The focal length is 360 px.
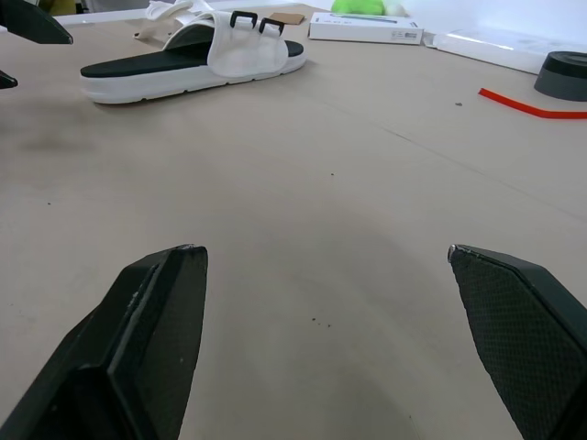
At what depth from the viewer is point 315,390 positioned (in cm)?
12.5

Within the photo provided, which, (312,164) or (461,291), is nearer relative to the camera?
(461,291)

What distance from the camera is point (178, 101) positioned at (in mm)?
355

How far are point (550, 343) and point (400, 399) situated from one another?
0.244 feet

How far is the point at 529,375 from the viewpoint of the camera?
66mm

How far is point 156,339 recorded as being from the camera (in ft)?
0.201

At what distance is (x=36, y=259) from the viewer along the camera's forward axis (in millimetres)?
180

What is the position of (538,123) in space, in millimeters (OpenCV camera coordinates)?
(254, -101, 359)

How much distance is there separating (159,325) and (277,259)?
119mm

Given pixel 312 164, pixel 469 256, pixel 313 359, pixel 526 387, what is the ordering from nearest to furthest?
pixel 526 387, pixel 469 256, pixel 313 359, pixel 312 164

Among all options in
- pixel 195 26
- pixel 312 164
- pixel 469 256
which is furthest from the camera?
pixel 195 26

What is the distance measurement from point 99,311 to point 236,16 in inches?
14.09

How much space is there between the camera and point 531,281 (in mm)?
69

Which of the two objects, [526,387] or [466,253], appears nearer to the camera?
[526,387]

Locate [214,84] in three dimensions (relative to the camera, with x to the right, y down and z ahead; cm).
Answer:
(-8.3, -14.6, 37.9)

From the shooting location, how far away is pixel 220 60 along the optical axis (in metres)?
0.367

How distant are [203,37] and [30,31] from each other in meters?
0.156

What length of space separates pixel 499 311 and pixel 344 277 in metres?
0.099

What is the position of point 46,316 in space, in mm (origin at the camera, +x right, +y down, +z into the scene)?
(-106, 41, 152)

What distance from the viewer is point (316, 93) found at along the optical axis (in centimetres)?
39.1

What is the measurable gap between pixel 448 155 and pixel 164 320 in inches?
11.05

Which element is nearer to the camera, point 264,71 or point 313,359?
point 313,359

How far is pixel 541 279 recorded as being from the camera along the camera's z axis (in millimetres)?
70
